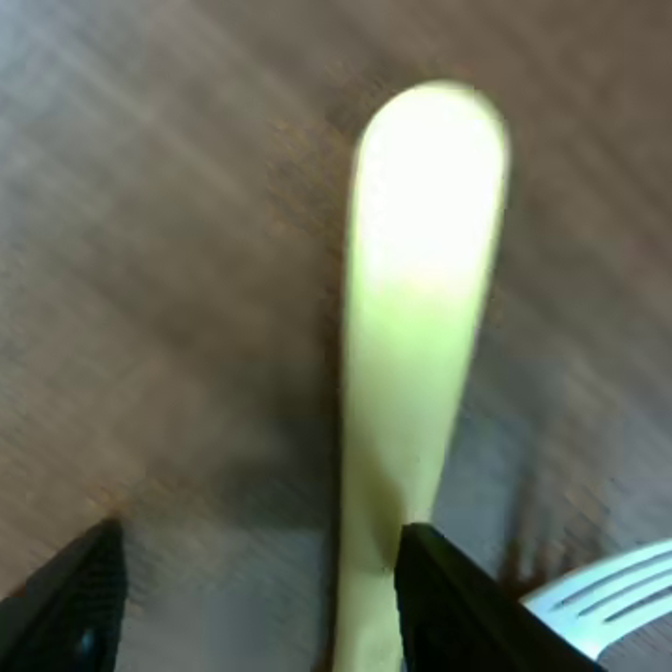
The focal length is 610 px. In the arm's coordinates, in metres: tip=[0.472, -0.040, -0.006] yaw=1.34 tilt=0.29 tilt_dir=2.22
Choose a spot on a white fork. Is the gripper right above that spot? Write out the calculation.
White fork: at (583, 603)
Going straight down, the gripper lands at: (252, 528)
Error right in the image ≈ 0.066 m
Error up in the image ≈ -0.023 m
Image right, in the arm's axes = (cos(yaw), sin(yaw)) = (cos(1.34), sin(1.34)) = (0.229, 0.973)
Image up, in the arm's axes = (-sin(yaw), cos(yaw)) = (-0.973, 0.229)
Move = error right * image right + error up * image up = 0.066 * (0.229, 0.973) + (-0.023) * (-0.973, 0.229) = (0.037, 0.059) m
New position = tip + move = (0.472, -0.040) + (0.037, 0.059) = (0.509, 0.019) m
Length of the move = sqrt(0.037^2 + 0.059^2) = 0.070 m
Lined up (within 0.02 m)? 0.070 >= 0.02, so no
